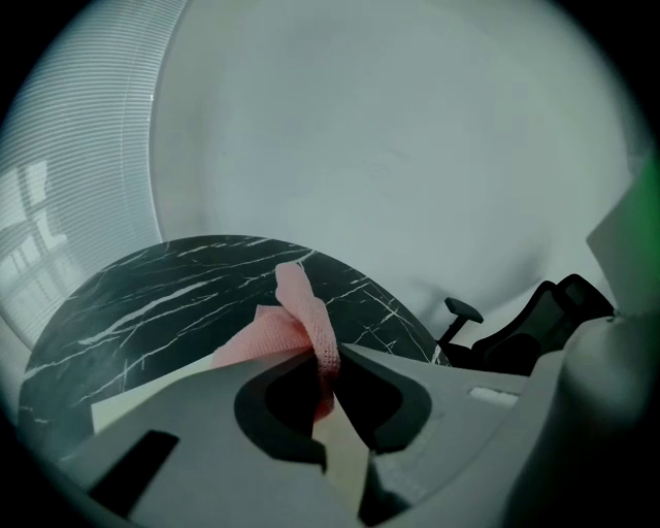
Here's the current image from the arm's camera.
<question>What's nearer the camera in this picture, the spot at pixel <420, 237> or the spot at pixel <283, 211>?
[A] the spot at pixel <420, 237> [B] the spot at pixel <283, 211></question>
<answer>[A]</answer>
<question>What's nearer the camera in this picture, the spot at pixel <242, 312> or the spot at pixel <226, 209>?
[A] the spot at pixel <226, 209> [B] the spot at pixel <242, 312></question>
<answer>[B]</answer>
<question>What's nearer the camera in this picture, the spot at pixel <248, 320> or the spot at pixel <384, 196>?
[A] the spot at pixel <248, 320> [B] the spot at pixel <384, 196></question>
<answer>[A]</answer>
<question>Is the gap between the camera and the spot at pixel <344, 257> smaller than 160 cm?
[A] Yes [B] No</question>
<answer>[A]</answer>
<question>What's the length of the vector from the spot at pixel <242, 312> to the spot at pixel <420, 237>?
[A] 62.0 cm [B] 14.6 cm [C] 30.1 cm [D] 127.9 cm</question>
<answer>[A]</answer>
